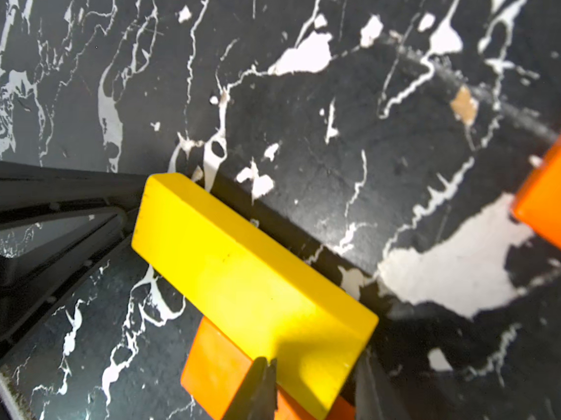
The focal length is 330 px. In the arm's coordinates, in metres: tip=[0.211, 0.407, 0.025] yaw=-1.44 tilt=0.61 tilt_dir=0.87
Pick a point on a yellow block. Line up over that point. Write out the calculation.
Yellow block: pixel (252, 289)
Where the gripper would land: (318, 372)
Gap right in the picture ≈ -0.015 m
Gap up in the picture ≈ 0.024 m
Picture right, in the arm's axes = (cos(yaw), sin(yaw)) = (cos(-1.44), sin(-1.44)) = (0.130, -0.991)
Picture up, in the arm's axes = (-sin(yaw), cos(yaw)) = (0.991, 0.130)
Move = gap right × picture right + gap up × picture up = -0.015 × (0.130, -0.991) + 0.024 × (0.991, 0.130) = (0.022, 0.018) m
New position = tip + move = (0.211, 0.407) + (0.022, 0.018) = (0.233, 0.425) m
Length of the move = √(0.022² + 0.018²) = 0.028 m
Lined up to begin with (within 0.02 m)? 0.028 ≥ 0.02, so no
